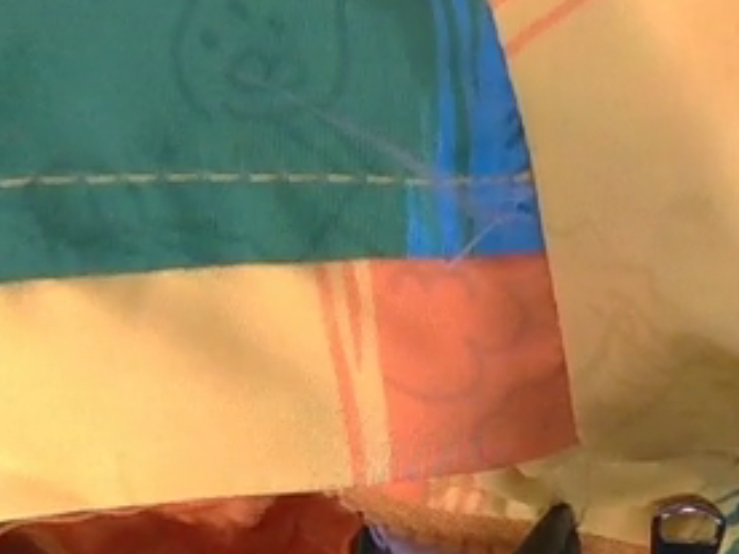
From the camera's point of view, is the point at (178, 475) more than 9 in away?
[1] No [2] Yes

1

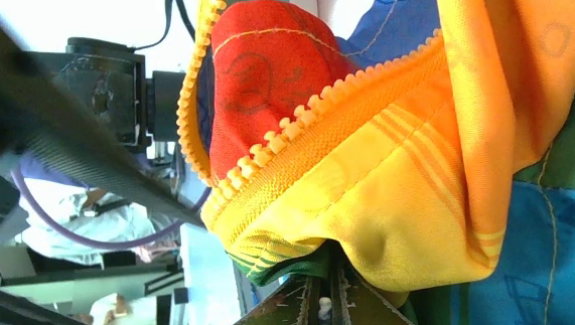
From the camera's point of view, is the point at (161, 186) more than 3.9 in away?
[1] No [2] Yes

2

